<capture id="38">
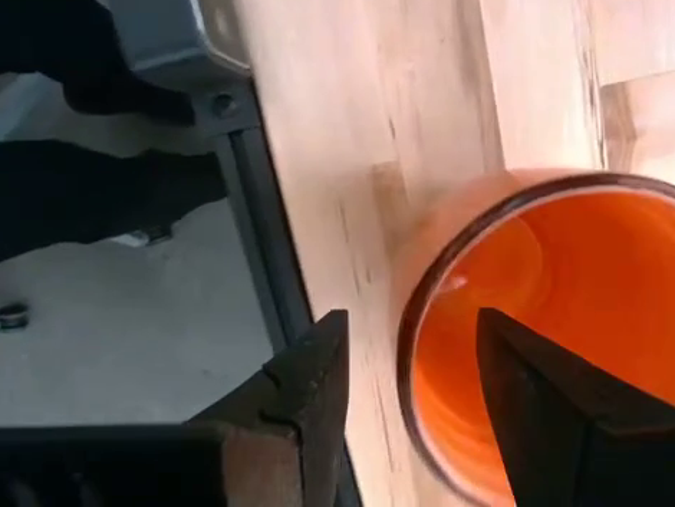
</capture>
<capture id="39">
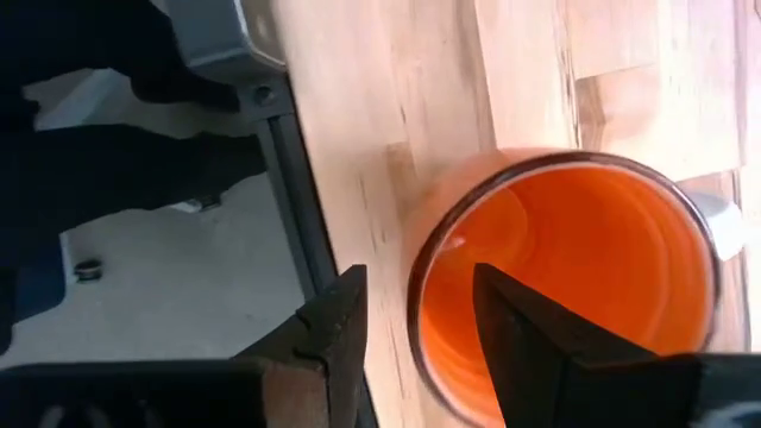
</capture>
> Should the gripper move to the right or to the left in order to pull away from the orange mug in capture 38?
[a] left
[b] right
a
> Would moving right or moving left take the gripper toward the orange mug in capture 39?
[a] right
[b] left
a
